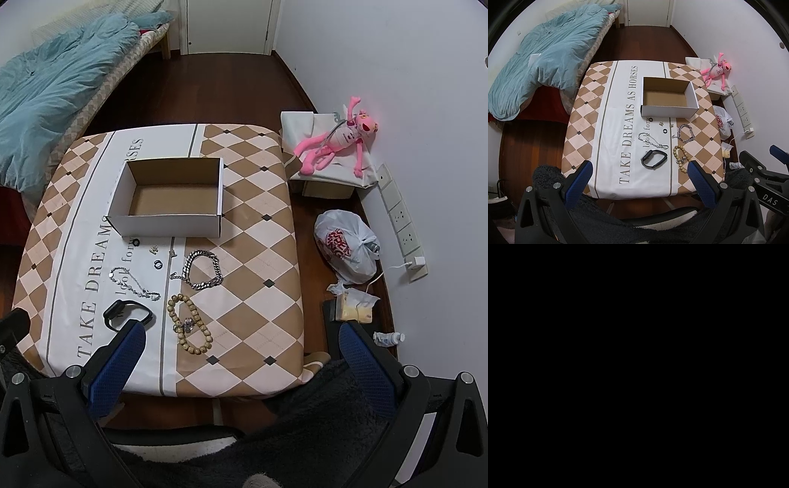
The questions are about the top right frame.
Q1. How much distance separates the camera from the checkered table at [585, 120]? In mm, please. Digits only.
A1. 378

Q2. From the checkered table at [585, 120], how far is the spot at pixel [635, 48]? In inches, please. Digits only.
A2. 54.5

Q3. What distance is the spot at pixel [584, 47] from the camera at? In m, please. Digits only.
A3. 0.470

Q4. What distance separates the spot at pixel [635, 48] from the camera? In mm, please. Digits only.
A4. 1280

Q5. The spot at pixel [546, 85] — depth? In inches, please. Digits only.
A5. 14.6

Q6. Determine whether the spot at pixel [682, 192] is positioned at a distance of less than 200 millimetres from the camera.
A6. No

